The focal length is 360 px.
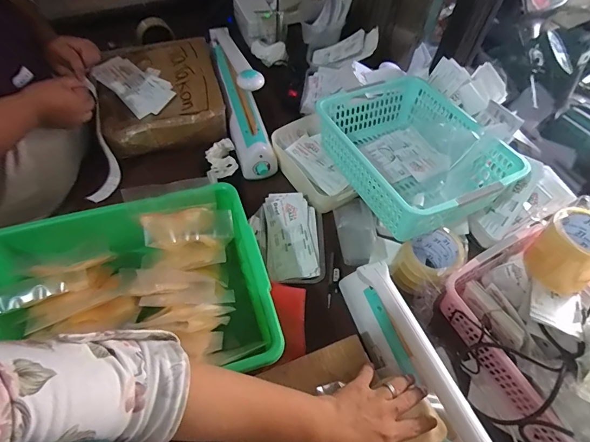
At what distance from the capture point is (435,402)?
0.48 m

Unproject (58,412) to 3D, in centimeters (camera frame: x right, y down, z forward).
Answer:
(-16.3, 13.2, 25.1)

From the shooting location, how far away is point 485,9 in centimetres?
64.1

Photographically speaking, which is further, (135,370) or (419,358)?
(419,358)

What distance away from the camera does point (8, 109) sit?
1.854ft

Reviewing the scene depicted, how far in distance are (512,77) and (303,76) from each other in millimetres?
728

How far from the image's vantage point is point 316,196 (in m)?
0.71

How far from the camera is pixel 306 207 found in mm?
710

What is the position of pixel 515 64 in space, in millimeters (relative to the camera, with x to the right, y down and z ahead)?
(693, -492, 1142)

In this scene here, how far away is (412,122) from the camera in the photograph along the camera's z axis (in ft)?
2.60

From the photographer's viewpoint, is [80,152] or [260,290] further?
[80,152]

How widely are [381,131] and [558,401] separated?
55.0 centimetres

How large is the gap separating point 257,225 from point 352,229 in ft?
0.59

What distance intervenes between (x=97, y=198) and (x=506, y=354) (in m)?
0.75

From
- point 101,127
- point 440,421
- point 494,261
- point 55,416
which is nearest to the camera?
point 55,416

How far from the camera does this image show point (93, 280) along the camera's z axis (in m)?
0.57

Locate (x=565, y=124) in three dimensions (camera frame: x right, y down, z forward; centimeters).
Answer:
(89.6, -32.0, 120.5)

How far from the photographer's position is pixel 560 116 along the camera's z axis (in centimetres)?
122.3

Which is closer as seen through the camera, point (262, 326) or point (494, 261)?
point (262, 326)

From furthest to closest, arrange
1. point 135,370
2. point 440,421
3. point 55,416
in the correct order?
point 440,421 → point 135,370 → point 55,416

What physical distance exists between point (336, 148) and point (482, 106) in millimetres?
283

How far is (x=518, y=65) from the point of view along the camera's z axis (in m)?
1.14

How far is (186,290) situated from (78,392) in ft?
0.87
